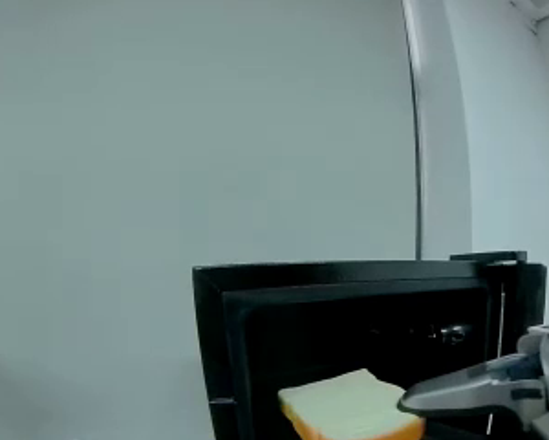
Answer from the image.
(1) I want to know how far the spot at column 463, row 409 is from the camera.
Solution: Approx. 13.6cm.
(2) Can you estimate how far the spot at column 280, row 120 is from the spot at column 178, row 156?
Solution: Approx. 34.1cm.
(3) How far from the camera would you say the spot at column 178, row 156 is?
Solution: Approx. 84.0cm.
